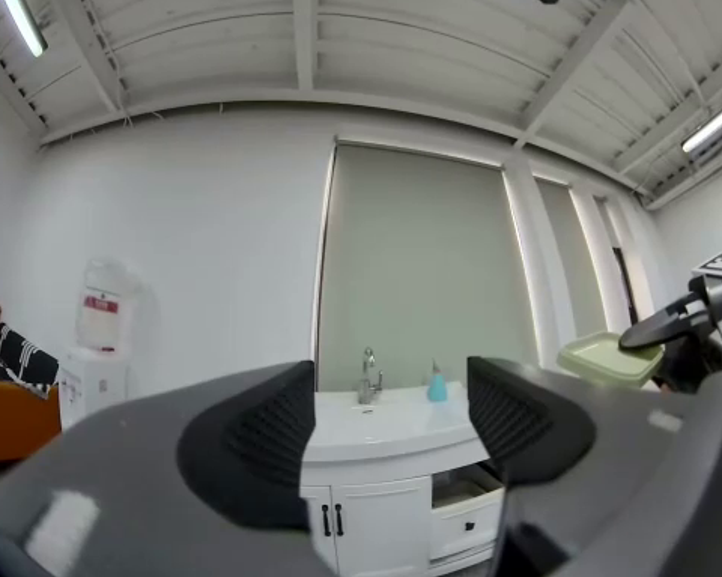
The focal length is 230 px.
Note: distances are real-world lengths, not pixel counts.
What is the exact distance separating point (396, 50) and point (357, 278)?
62.21 inches

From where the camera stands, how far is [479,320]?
135.7 cm

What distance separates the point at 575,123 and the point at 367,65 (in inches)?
80.16

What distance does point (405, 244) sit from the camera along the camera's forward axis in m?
1.418

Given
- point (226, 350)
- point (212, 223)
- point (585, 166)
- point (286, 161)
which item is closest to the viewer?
point (226, 350)

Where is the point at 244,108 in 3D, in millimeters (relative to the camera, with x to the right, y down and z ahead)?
(-970, -1361, 1383)

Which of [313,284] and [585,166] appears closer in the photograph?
[313,284]

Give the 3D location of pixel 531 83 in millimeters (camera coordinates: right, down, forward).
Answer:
(1314, -1603, 1038)

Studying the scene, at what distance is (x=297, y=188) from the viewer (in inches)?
49.86

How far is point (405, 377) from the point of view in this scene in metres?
1.239

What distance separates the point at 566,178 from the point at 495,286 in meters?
1.718

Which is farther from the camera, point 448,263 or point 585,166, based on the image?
point 585,166

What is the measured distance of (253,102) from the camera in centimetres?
140.6

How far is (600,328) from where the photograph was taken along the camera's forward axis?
1424mm

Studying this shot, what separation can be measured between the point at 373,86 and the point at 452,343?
188.5 cm

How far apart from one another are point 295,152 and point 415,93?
102.5 cm

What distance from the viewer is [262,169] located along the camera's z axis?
1.276 m

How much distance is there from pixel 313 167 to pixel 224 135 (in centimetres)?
75.2

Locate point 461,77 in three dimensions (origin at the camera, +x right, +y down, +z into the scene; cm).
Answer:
(70.2, -155.9, 114.2)

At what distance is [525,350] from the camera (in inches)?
52.92

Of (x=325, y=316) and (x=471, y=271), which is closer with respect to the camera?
(x=325, y=316)

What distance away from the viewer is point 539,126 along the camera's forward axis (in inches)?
49.30

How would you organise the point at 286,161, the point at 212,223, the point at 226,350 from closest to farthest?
the point at 226,350, the point at 212,223, the point at 286,161
